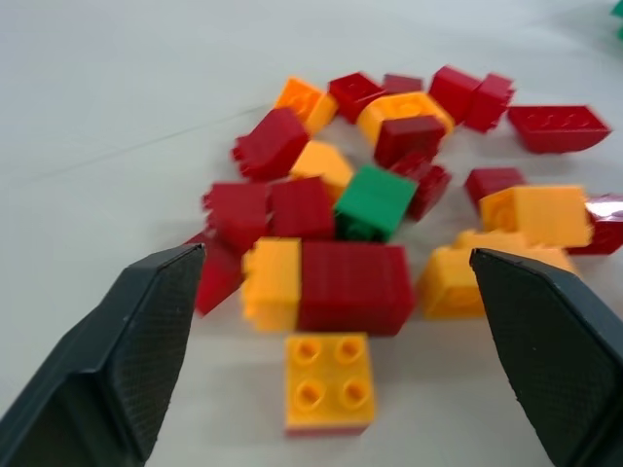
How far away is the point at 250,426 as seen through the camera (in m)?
0.13

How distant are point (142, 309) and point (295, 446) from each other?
92 mm

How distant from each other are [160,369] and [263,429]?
76 mm

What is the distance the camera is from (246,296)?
0.15m

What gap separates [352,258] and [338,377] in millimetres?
49

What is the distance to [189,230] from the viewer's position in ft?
0.65

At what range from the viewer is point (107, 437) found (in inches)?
2.42

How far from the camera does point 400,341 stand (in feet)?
0.53

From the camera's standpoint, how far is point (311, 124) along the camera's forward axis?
0.828ft

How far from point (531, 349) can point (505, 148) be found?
0.22m

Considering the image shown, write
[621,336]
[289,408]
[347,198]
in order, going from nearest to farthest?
[621,336]
[289,408]
[347,198]

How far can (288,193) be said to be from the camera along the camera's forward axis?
0.19 m

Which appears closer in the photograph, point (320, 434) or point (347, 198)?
point (320, 434)

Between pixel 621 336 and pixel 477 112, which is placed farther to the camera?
pixel 477 112

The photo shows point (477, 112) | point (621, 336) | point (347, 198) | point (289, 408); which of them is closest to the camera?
point (621, 336)

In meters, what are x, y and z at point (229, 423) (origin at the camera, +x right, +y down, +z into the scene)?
(-0.029, 0.066, 0.133)

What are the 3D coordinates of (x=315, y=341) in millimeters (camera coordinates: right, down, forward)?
(2, 39, 141)

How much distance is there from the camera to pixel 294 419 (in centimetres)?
12.6

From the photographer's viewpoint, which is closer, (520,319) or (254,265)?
(520,319)

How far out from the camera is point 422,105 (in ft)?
0.81

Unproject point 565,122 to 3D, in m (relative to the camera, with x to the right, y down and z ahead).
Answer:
(0.170, -0.076, 0.254)

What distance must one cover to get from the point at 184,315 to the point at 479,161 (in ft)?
0.73
